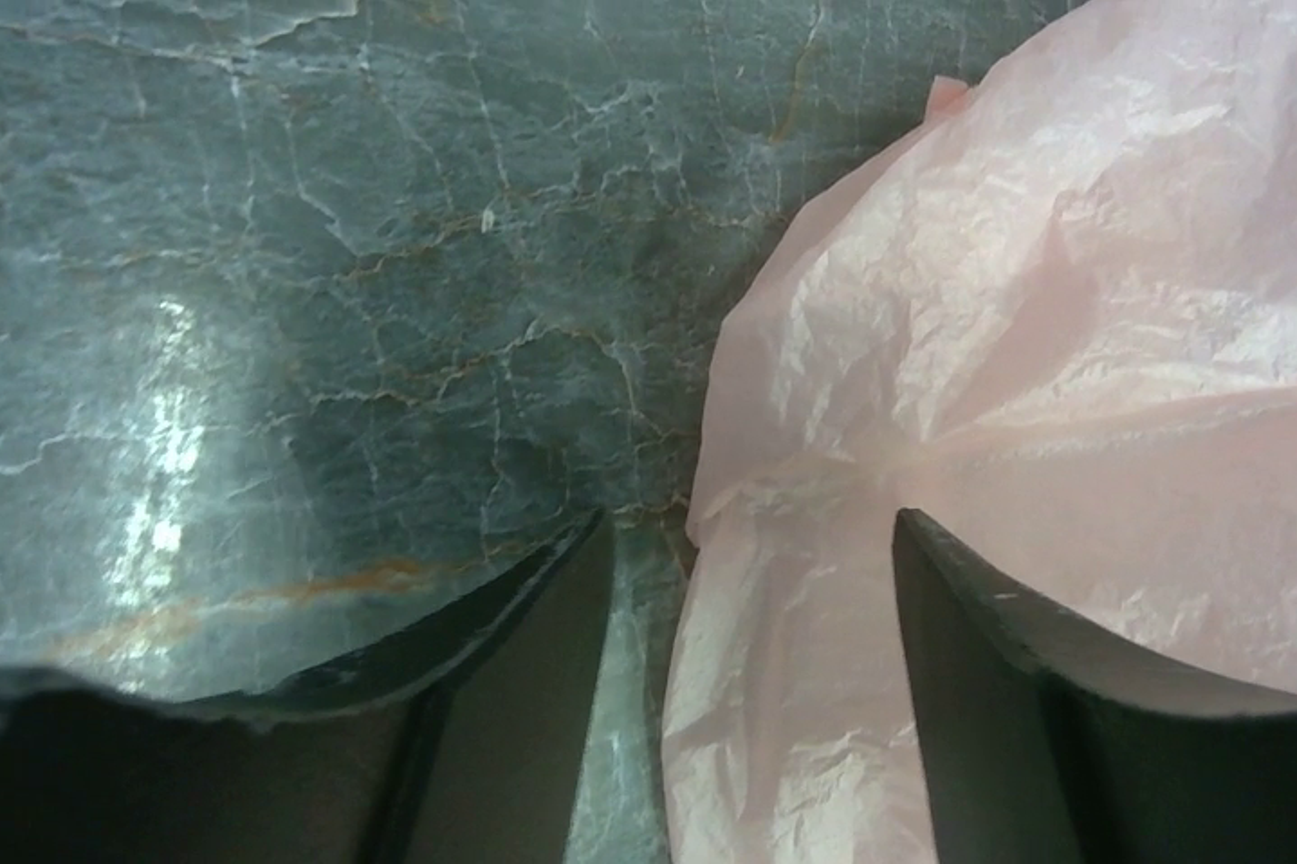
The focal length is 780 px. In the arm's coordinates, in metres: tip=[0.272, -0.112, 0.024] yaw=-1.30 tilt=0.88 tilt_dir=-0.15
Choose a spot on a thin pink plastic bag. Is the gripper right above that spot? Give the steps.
Thin pink plastic bag: at (1119, 332)
Going straight down, the gripper lands at: (748, 528)
Offset right in the picture: about 0.044 m
Offset up in the picture: about 0.038 m
Picture right, in the arm's axes = (cos(yaw), sin(yaw)) = (cos(-1.30), sin(-1.30)) = (0.267, -0.964)
Picture up, in the arm's axes = (-sin(yaw), cos(yaw)) = (0.964, 0.267)
Move = offset right * picture right + offset up * picture up = 0.044 * (0.267, -0.964) + 0.038 * (0.964, 0.267) = (0.048, -0.032) m
Target = tip + move = (0.272, -0.112) + (0.048, -0.032) = (0.320, -0.144) m
Distance to move = sqrt(0.048^2 + (-0.032)^2) = 0.058 m
Lined up (within 0.02 m)? 0.058 >= 0.02, so no
